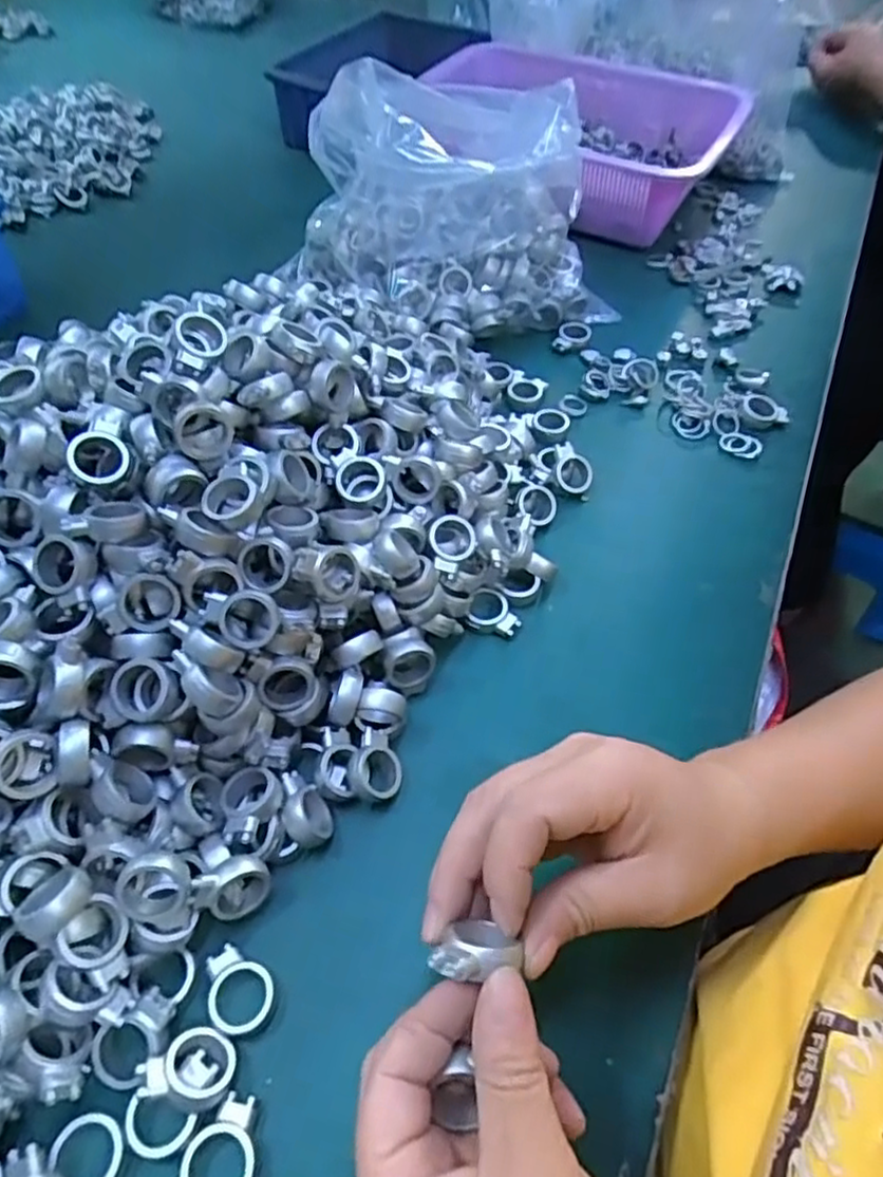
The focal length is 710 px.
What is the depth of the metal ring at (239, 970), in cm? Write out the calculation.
Endpoints: (229, 944), (229, 1037)
Real size ≈ 3.7 cm
Size in pixels = 1037 − 944 = 93 px
Depth = focal length × real size ÷ size in pixels = 710 × 3.7 ÷ 93 = 28.2 cm
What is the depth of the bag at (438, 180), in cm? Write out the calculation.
Endpoints: (298, 265), (582, 265)
Real size ≈ 21.2 cm
Size in pixels = 582 − 298 = 284 px
Depth = focal length × real size ÷ size in pixels = 710 × 21.2 ÷ 284 = 53.0 cm
